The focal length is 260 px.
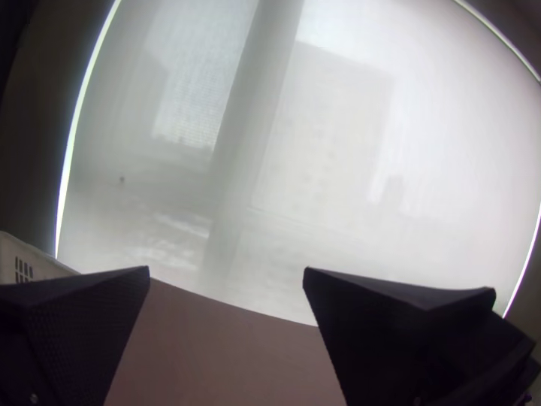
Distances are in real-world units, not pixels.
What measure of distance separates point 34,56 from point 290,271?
124.1 centimetres

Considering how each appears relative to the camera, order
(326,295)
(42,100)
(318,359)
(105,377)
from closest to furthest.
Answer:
(105,377), (326,295), (318,359), (42,100)

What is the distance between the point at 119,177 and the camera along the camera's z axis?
0.638m

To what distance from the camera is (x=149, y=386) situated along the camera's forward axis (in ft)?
0.854

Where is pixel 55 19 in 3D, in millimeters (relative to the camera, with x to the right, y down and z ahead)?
(-815, -773, 564)

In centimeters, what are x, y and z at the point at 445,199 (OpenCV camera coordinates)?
(55.1, -1.3, 67.6)

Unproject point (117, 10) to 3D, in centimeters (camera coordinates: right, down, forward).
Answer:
(-47.7, -66.8, 58.0)

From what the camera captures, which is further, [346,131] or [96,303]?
[346,131]

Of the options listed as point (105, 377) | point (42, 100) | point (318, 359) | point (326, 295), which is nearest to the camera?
point (105, 377)

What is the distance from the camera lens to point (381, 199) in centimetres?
66.9

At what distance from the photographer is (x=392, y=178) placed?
0.664m

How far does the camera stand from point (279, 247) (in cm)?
67.1

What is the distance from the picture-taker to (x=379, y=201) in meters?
0.669

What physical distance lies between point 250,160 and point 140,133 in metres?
0.315

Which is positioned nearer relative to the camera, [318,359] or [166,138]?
[318,359]

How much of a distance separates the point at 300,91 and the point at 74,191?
0.734 metres

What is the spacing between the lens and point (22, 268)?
0.392 meters

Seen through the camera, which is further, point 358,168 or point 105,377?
point 358,168

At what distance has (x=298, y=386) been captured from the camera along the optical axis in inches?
14.21

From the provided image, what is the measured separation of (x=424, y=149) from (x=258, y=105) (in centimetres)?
49.6

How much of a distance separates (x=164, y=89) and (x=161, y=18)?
259 millimetres

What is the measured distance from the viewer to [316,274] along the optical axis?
3.94 inches

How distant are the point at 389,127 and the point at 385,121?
0.019 m
